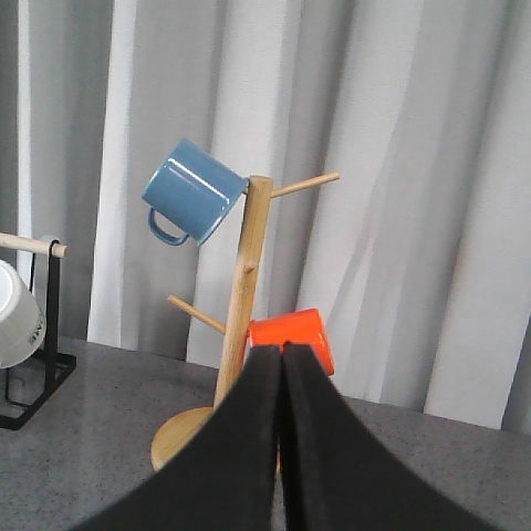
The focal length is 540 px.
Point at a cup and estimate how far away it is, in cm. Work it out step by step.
Location: (193, 188)
Endpoints: (152, 175), (221, 221)
Apparent size = sqrt((221 - 152)**2 + (221 - 175)**2) = 83 px
Physical size ~ 6.7 cm
Distance = focal length * physical size / apparent size = 540 * 6.7 / 83 = 43.6 cm
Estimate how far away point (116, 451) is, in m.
0.54
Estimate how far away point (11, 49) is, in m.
0.66
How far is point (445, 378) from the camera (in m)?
0.67
